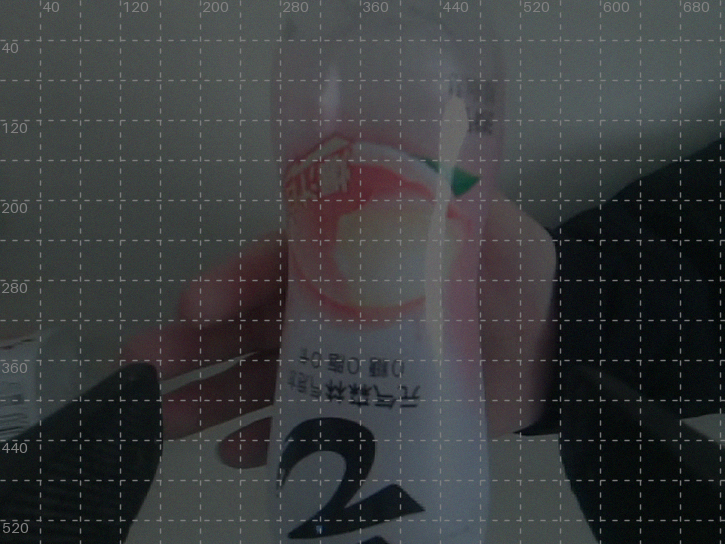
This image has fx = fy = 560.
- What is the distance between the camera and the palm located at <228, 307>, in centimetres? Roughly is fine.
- Around 16 centimeters.
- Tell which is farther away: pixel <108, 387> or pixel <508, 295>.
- Pixel <508, 295> is the more distant one.
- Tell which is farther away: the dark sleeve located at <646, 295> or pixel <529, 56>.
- Pixel <529, 56> is farther.
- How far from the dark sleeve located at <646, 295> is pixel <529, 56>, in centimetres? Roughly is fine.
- Estimated: 16 centimeters.
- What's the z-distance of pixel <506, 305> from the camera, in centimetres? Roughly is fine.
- 18 centimeters or so.
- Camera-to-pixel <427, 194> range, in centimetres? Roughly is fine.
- Around 12 centimeters.
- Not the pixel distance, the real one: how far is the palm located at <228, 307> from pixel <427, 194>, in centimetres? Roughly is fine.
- Around 7 centimeters, point to point.
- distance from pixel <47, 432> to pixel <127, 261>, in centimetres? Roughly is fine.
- It's about 19 centimeters.
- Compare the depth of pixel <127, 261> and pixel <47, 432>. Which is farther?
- I think pixel <127, 261>.
